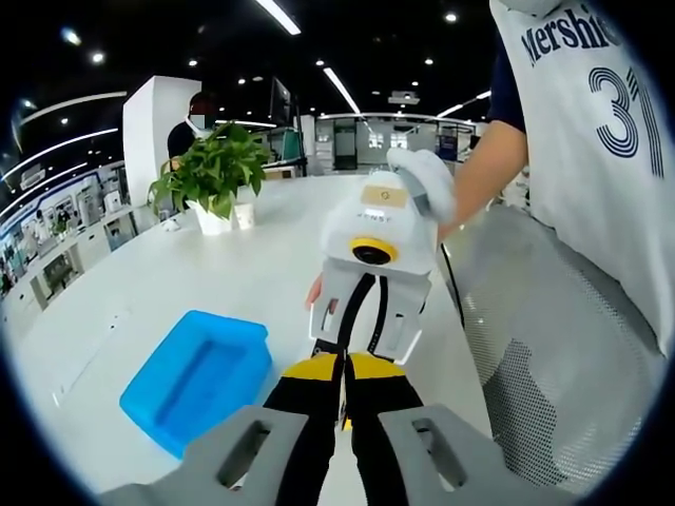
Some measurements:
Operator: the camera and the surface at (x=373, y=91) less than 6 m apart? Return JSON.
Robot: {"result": true}
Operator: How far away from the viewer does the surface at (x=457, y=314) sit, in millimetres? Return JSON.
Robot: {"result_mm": 283}
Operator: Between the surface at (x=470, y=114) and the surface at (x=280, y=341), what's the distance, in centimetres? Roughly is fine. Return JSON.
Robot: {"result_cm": 642}
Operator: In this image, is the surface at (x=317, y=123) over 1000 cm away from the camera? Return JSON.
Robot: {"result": false}
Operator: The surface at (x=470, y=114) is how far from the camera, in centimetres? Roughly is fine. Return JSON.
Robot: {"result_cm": 418}
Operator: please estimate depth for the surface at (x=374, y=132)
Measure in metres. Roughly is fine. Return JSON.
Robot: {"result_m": 4.88}
